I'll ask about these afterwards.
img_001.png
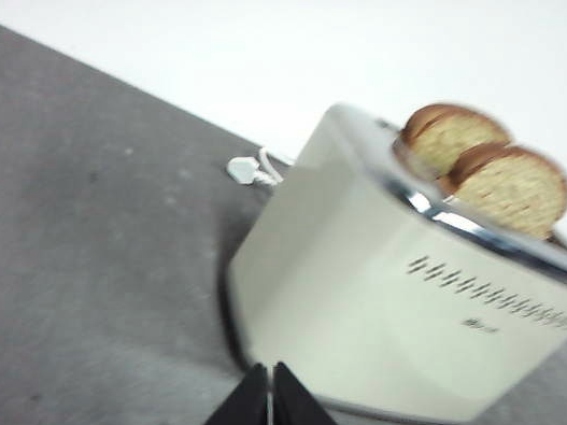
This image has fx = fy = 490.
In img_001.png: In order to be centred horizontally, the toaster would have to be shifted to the left.
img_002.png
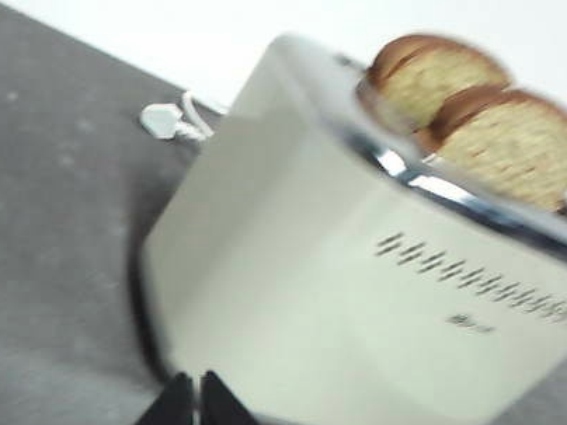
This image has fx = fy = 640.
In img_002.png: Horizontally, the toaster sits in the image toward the right.
